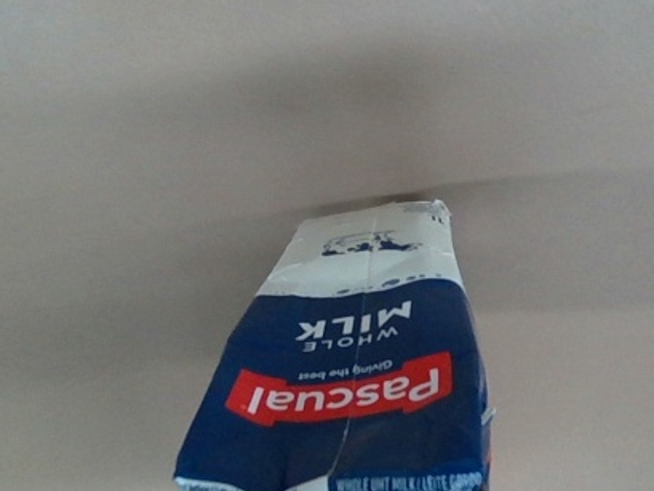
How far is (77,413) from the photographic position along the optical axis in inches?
17.46

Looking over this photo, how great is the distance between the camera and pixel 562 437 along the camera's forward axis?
381mm

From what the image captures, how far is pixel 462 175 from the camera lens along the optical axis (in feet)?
1.079

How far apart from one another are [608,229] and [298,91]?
0.596ft

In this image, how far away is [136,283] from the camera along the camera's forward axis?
39.3 cm

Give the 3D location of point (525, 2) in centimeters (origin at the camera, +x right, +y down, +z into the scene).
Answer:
(9.4, -11.5, 29.2)

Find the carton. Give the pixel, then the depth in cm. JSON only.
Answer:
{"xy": [349, 408], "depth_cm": 13.6}

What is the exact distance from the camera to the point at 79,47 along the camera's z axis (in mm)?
342

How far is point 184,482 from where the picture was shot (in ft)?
0.395

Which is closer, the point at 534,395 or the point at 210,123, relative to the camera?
the point at 210,123

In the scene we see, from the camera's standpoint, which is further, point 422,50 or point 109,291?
point 109,291

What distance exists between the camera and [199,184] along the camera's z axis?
0.360 m

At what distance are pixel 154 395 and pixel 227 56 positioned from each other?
231mm

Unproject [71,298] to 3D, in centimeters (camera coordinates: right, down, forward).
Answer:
(-16.1, 3.4, 40.6)

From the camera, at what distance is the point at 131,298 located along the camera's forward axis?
0.398 meters

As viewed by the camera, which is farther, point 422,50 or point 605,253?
point 605,253

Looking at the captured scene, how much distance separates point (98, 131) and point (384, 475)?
0.300 metres

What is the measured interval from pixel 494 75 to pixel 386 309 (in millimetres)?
175
